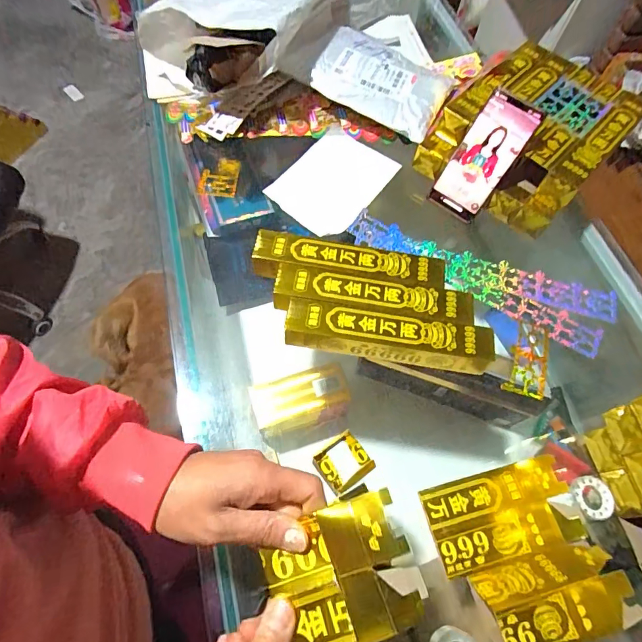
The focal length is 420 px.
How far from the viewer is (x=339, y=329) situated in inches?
18.20

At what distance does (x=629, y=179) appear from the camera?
122.2 cm

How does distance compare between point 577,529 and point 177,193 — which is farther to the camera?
point 177,193

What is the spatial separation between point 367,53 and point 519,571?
2.353ft

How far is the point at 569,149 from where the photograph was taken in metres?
0.53

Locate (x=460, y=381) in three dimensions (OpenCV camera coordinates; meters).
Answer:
(0.208, 0.091, 0.624)

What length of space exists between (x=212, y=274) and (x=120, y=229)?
113.1 cm

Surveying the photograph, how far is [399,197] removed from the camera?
27.00 inches

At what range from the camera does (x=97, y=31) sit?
197.8 centimetres

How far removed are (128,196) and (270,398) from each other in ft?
4.90

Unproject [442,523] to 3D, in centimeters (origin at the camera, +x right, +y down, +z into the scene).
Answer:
(12.0, 20.1, 41.2)

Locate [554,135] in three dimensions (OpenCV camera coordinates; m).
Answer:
(0.302, -0.239, 0.539)

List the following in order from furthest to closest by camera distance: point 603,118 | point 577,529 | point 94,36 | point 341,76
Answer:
point 94,36
point 341,76
point 603,118
point 577,529

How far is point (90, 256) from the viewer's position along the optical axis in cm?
157.1

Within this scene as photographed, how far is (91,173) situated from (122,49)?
707 mm

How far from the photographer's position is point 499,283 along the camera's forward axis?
0.54m

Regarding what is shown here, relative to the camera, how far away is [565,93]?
1.877ft

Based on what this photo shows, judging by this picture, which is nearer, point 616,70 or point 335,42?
point 335,42

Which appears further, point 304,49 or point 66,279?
point 66,279

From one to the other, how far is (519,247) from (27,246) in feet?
5.23

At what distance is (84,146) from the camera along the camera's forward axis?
1.88 meters

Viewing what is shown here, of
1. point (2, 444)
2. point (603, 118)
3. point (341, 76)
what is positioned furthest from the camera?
point (341, 76)

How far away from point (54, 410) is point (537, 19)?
1.54 meters
